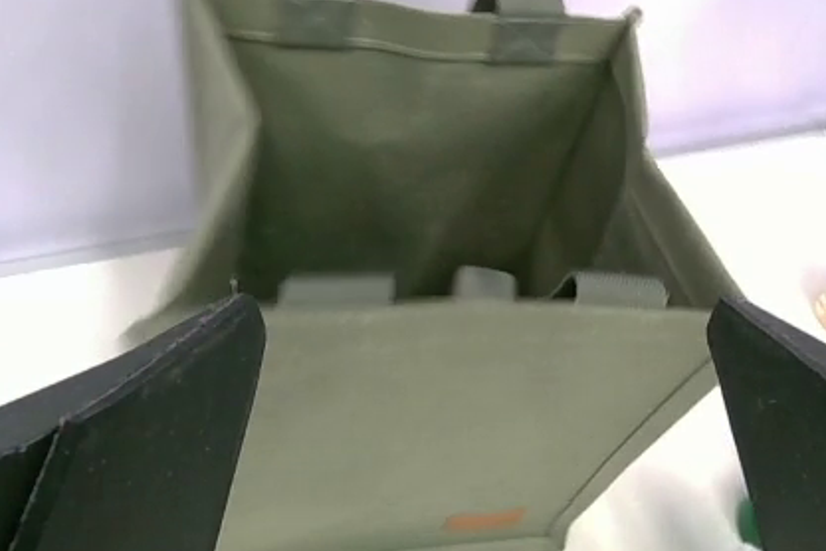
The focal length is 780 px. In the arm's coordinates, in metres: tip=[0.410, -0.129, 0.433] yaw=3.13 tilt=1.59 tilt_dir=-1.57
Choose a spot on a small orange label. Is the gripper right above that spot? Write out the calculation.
Small orange label: at (466, 522)
Spot straight below the gripper: below the image
Offset right in the image ≈ 0.062 m
Offset up in the image ≈ 0.094 m
Image right, in the arm's axes = (cos(yaw), sin(yaw)) = (cos(3.13), sin(3.13)) = (-1.000, 0.012)
Image up, in the arm's axes = (-sin(yaw), cos(yaw)) = (-0.012, -1.000)
Move = offset right × image right + offset up × image up = 0.062 × (-1.000, 0.012) + 0.094 × (-0.012, -1.000) = (-0.063, -0.093) m
New position = tip + move = (0.410, -0.129) + (-0.063, -0.093) = (0.347, -0.222) m
Length of the move = √((-0.063)² + (-0.093)²) = 0.112 m
Lined up (within 0.02 m)? 0.112 ≥ 0.02, so no
